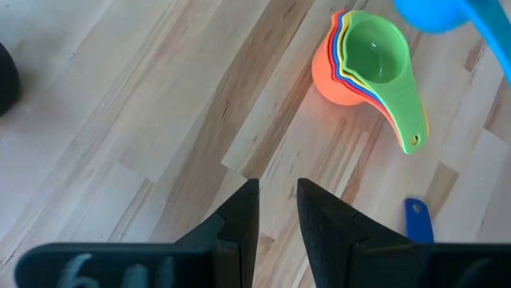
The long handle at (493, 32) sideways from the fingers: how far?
right by 4.5in

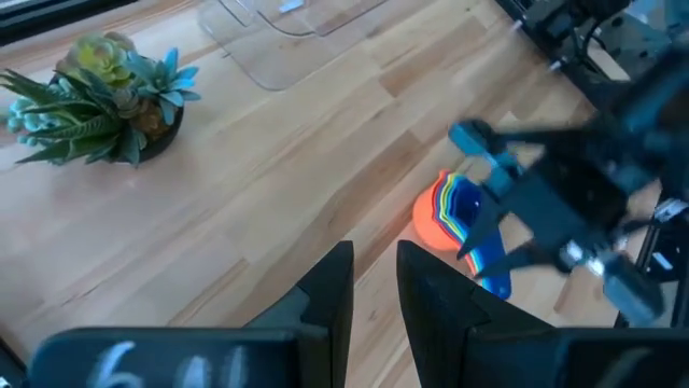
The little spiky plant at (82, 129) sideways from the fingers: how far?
left by 7.7in

